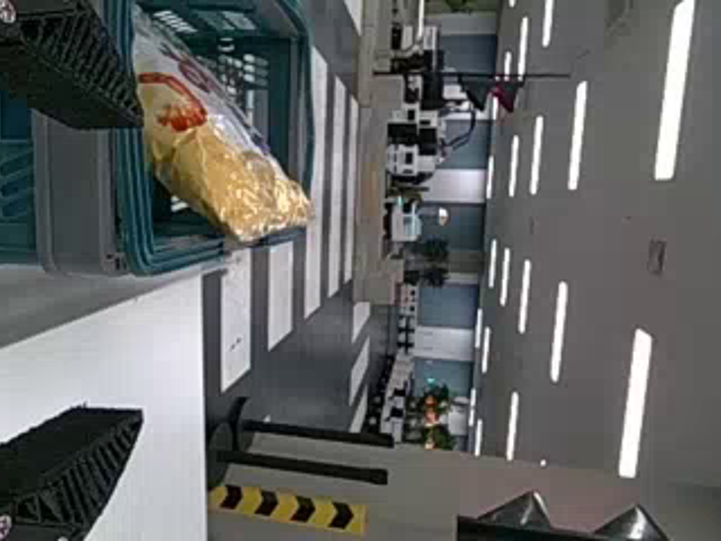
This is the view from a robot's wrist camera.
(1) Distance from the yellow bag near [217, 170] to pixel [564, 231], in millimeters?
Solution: 6654
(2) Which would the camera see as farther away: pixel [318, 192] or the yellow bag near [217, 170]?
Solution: pixel [318, 192]
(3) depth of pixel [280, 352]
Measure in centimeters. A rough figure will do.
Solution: 355
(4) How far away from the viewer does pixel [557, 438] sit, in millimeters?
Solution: 6033
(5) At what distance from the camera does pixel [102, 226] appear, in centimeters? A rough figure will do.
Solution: 19
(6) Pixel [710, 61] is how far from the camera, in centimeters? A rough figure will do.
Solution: 324
